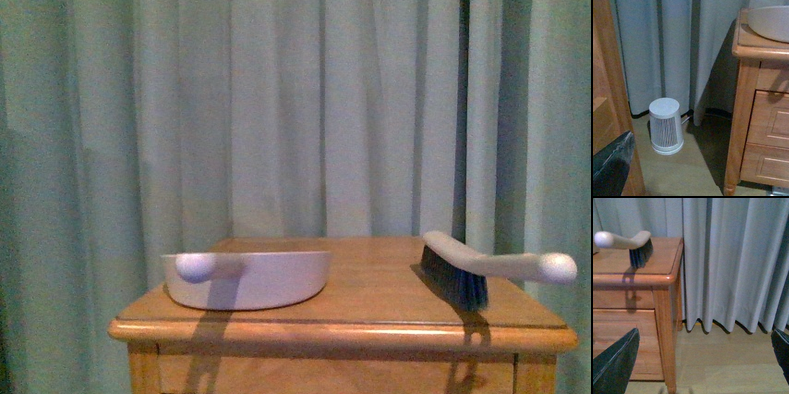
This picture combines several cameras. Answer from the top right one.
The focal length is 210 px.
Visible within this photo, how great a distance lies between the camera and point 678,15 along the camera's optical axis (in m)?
0.708

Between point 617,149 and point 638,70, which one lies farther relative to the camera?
point 638,70

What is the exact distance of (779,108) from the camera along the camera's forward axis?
1.451 ft

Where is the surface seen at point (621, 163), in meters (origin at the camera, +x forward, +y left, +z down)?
(0.085, 0.028, 0.026)

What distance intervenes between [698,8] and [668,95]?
14.43 inches

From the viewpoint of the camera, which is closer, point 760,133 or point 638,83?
point 760,133

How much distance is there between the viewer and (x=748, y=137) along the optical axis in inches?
19.78

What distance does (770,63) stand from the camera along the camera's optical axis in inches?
15.67

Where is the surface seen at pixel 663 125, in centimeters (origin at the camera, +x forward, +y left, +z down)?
(77.1, 9.7, 9.7)

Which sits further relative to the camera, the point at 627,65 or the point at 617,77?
the point at 627,65

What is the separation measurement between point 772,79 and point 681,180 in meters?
0.474

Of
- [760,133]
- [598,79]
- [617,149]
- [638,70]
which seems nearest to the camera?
[617,149]

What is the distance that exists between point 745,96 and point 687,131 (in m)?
0.542

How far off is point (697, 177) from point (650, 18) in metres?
0.588

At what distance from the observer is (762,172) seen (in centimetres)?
55.7

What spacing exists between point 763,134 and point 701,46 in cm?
38.9

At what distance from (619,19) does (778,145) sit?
64.9 centimetres

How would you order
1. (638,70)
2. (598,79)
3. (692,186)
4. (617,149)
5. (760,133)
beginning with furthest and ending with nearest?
1. (638,70)
2. (692,186)
3. (760,133)
4. (598,79)
5. (617,149)

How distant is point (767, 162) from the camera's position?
0.534 m

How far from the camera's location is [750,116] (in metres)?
0.472

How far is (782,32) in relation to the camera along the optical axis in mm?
389

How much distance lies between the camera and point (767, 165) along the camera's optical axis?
53.9 cm

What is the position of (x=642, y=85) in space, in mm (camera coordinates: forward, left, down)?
(884, 201, -53)
